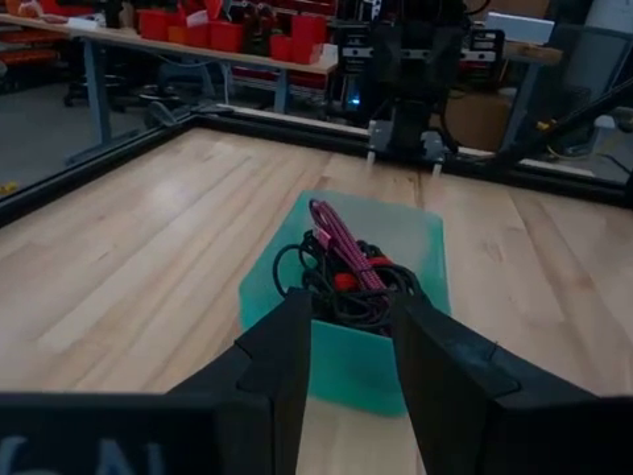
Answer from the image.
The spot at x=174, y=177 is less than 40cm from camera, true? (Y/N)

N

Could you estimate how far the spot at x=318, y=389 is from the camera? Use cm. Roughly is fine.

Seen from the camera, the spot at x=318, y=389 lies at a depth of 27cm.

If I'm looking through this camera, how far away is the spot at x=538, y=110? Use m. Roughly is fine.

The spot at x=538, y=110 sits 2.45m from the camera.

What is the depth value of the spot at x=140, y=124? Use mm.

The distance between the lens and the spot at x=140, y=124 is 3337mm.

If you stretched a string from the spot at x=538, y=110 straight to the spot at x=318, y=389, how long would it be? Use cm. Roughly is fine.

Between the spot at x=538, y=110 and the spot at x=318, y=389, the distance is 266cm.

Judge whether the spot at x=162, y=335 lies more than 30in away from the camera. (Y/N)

N

